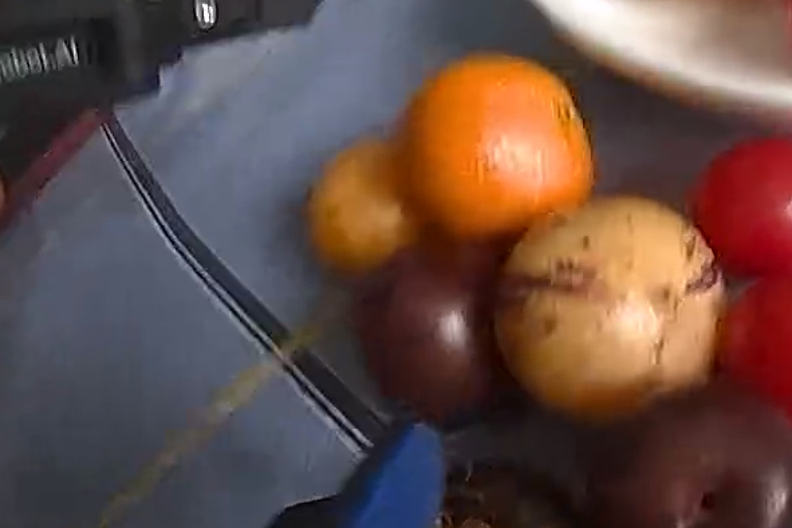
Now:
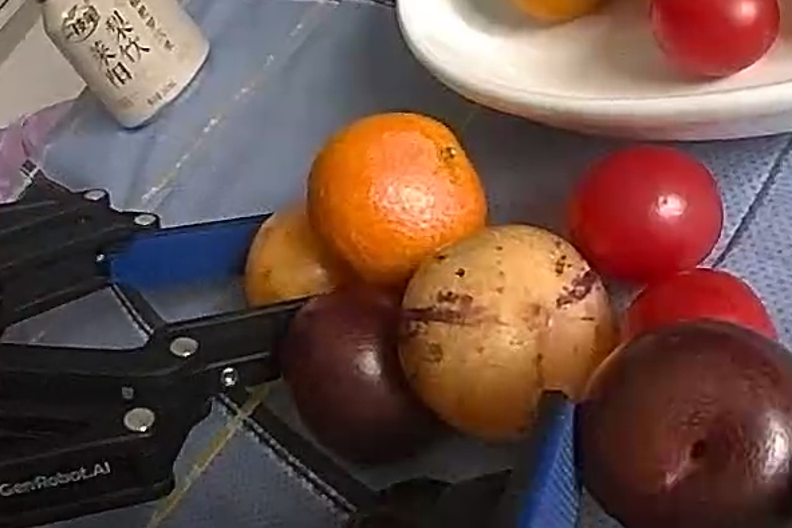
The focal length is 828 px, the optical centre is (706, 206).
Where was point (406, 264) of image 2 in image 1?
[511, 224]
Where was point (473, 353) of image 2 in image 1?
[591, 329]
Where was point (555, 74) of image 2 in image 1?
[677, 46]
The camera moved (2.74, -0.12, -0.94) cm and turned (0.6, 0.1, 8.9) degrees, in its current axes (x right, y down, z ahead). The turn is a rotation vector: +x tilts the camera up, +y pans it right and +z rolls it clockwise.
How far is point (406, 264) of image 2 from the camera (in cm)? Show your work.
In image 1: (511, 224)
Lens distortion: too large to triangulate
Depth ≈ 18.2 cm
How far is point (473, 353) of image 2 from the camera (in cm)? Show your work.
In image 1: (591, 329)
Lens distortion: too large to triangulate
Depth ≈ 14.8 cm
